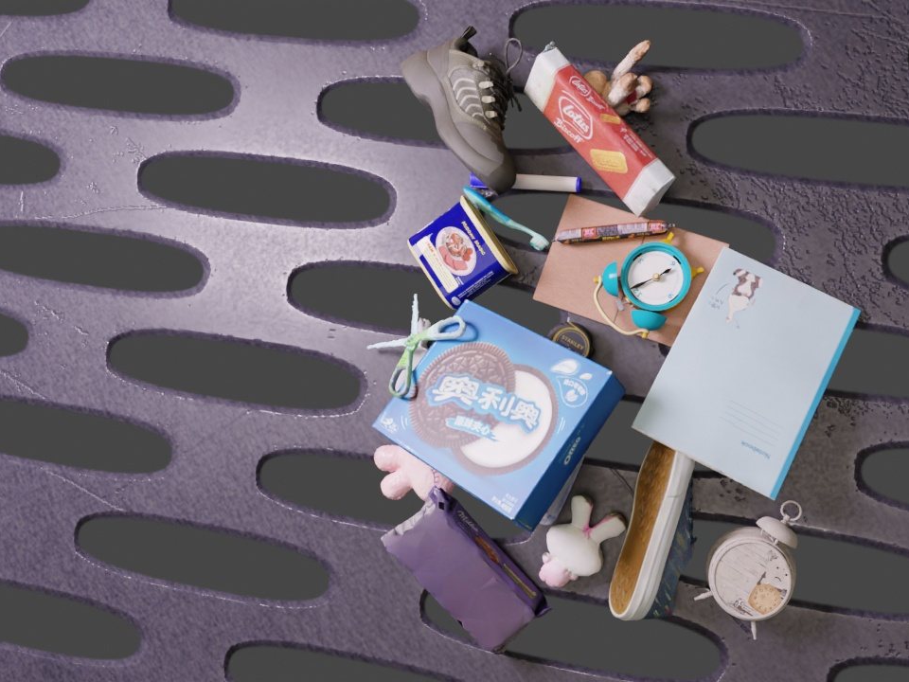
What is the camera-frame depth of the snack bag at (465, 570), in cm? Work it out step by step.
Edge pixels: (411, 515), (521, 630)
Actual span parallel to the image plane ≈ 19.0 cm
Span in the image = √((521 − 411)² + (630 − 515)²) = 159 px
Focal length ≈ 870 px
Depth = focal length × actual span ÷ span in the image = 870 × 19.0 ÷ 159 = 104.0 cm
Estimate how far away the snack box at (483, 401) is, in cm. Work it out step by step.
Edge pixels: (395, 372), (573, 477)
Actual span parallel to the image plane ≈ 23.9 cm
Span in the image = √((573 − 395)² + (477 − 372)²) = 207 px
Depth = focal length × actual span ÷ span in the image = 870 × 23.9 ÷ 207 = 100.4 cm
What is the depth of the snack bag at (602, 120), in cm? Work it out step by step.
Edge pixels: (546, 45), (672, 183)
Actual span parallel to the image plane ≈ 22.7 cm
Span in the image = √((672 − 546)² + (183 − 45)²) = 187 px
Depth = focal length × actual span ÷ span in the image = 870 × 22.7 ÷ 187 = 105.6 cm
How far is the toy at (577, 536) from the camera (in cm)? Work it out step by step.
Edge pixels: (591, 499), (540, 579)
Actual span parallel to the image plane ≈ 11.4 cm
Span in the image = √((591 − 540)² + (579 − 499)²) = 95 px
Depth = focal length × actual span ÷ span in the image = 870 × 11.4 ÷ 95 = 104.4 cm
